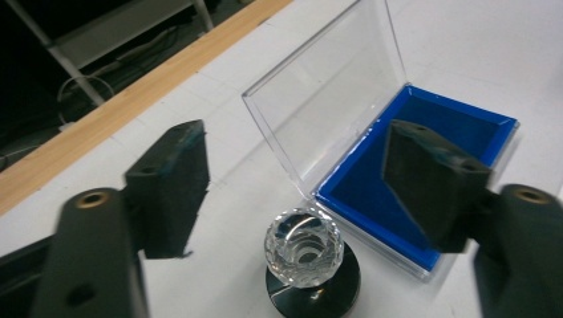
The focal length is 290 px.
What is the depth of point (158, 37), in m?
1.74
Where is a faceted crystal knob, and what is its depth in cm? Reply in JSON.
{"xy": [303, 244], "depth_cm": 12.5}
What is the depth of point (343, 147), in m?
0.22
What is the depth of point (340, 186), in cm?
19.8
